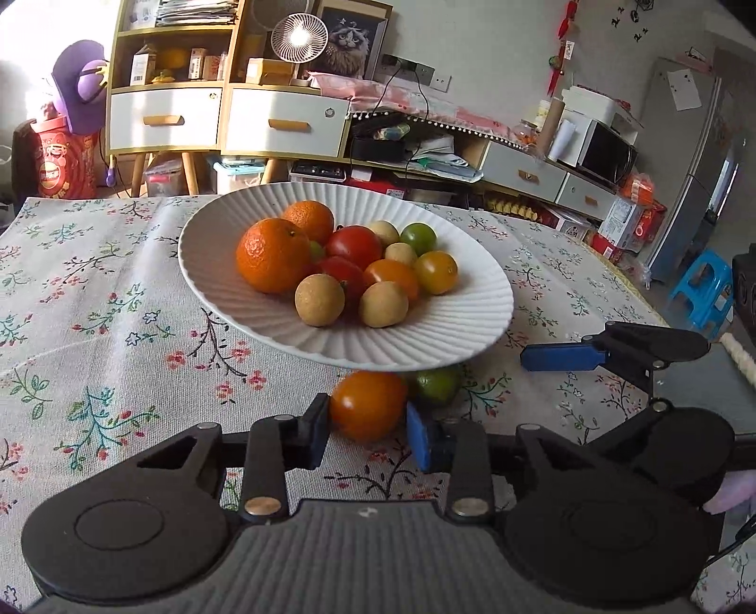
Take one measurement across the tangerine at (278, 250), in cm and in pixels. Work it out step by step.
Actual span ≈ 3.9 cm
Edges: (249, 283), (299, 228)
Span in the image = √((299 − 249)² + (283 − 228)²) = 74 px
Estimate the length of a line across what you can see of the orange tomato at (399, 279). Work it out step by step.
Actual span ≈ 3.4 cm
Edges: (367, 267), (419, 287)
Span in the image = √((419 − 367)² + (287 − 267)²) = 56 px
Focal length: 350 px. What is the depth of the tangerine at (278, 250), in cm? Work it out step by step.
Distance from the camera = focal length × actual span ÷ span in the image = 350 × 3.9 ÷ 74 = 18.4 cm
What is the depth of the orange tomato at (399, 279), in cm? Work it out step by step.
Distance from the camera = focal length × actual span ÷ span in the image = 350 × 3.4 ÷ 56 = 21.2 cm
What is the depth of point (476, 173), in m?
1.163
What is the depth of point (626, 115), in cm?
108.1
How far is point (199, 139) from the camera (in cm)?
86.5
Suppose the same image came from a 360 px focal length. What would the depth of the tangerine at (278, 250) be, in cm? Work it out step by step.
Distance from the camera = focal length × actual span ÷ span in the image = 360 × 3.9 ÷ 74 = 19.0 cm
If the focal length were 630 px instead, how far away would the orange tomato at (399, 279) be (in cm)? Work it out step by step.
Distance from the camera = focal length × actual span ÷ span in the image = 630 × 3.4 ÷ 56 = 38.2 cm
